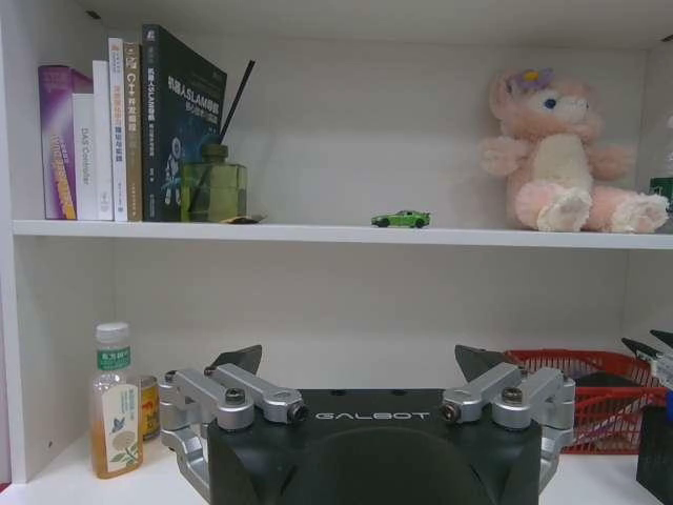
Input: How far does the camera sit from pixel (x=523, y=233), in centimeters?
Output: Approx. 52.2 centimeters.
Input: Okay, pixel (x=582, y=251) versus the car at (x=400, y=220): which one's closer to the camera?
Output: The car at (x=400, y=220).
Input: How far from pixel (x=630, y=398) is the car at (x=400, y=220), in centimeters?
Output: Approx. 43.7 centimeters.
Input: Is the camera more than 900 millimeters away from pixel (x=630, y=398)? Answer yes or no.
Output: No.
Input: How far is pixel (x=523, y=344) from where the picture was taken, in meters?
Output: Approx. 0.788 meters.
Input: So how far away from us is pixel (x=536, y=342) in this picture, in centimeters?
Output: Approx. 78.8 centimeters.
